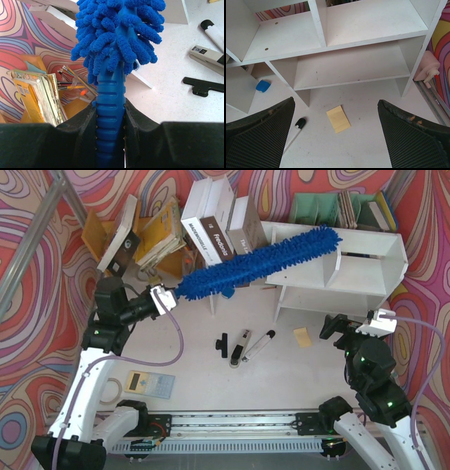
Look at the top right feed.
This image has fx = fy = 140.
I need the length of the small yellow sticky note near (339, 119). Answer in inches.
3.0 in

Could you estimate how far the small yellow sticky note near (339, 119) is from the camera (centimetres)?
43.5 cm

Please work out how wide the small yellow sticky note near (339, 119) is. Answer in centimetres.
5.2 cm

